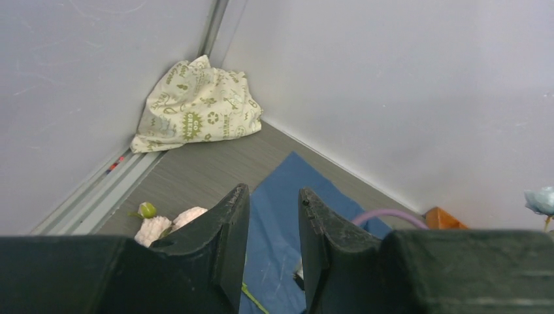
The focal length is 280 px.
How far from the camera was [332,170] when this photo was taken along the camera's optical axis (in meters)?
0.857

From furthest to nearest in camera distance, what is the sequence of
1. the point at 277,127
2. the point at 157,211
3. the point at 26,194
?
the point at 277,127 → the point at 157,211 → the point at 26,194

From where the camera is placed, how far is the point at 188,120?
0.635 meters

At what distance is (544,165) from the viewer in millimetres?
727

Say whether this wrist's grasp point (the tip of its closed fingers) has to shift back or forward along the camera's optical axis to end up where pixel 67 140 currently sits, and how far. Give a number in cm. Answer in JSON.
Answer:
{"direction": "forward", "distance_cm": 29.0}

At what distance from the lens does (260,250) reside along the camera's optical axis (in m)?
0.595

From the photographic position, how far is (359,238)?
0.079 m

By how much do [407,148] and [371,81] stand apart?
233 millimetres

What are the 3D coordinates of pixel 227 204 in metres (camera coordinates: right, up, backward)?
(-0.020, -0.018, -0.114)

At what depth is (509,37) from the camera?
1.895 ft

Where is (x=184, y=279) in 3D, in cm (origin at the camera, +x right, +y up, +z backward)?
(-1.7, -2.2, -5.2)

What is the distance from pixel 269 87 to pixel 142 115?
0.343 metres

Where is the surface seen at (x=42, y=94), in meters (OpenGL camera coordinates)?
(-0.287, 0.079, -0.342)

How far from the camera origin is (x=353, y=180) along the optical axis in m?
0.876

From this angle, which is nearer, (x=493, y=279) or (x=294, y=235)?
(x=493, y=279)

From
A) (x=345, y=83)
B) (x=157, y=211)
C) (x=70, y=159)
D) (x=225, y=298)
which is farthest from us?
(x=345, y=83)

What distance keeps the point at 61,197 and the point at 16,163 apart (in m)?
0.172

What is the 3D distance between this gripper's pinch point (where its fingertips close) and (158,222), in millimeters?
388

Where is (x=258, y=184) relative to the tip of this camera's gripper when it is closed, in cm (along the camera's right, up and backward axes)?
(-4.3, -4.6, -54.9)

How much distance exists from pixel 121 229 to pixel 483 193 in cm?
95.2

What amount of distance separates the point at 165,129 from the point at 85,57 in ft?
0.847

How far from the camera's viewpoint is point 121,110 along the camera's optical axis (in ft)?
1.788

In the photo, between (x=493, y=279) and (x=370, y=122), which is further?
(x=370, y=122)

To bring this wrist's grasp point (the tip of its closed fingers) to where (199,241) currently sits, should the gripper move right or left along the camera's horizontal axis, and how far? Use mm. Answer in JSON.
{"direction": "left", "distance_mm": 19}

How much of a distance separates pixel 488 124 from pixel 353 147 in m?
0.340

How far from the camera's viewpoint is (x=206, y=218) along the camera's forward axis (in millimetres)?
98

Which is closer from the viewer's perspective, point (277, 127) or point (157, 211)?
point (157, 211)
